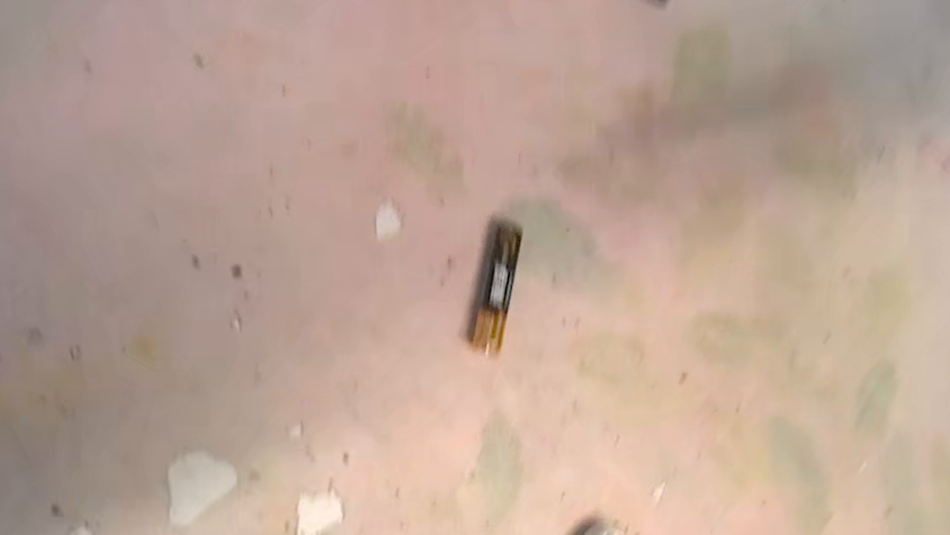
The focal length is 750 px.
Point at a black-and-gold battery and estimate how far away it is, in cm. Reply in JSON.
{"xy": [502, 240], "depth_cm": 27.0}
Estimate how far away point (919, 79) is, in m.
0.409
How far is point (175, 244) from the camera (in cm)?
22.9
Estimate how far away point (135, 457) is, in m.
0.216
